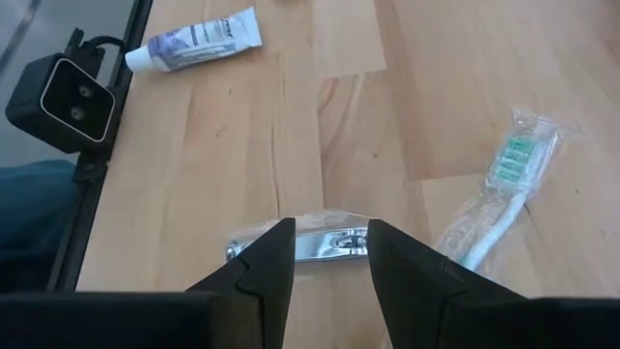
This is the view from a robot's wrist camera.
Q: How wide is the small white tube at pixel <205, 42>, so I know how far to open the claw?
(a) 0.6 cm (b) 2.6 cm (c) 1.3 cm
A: b
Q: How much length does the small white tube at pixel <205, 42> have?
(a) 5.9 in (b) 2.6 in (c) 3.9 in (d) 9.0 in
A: c
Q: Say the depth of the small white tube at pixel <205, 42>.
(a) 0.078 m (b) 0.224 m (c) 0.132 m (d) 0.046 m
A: b
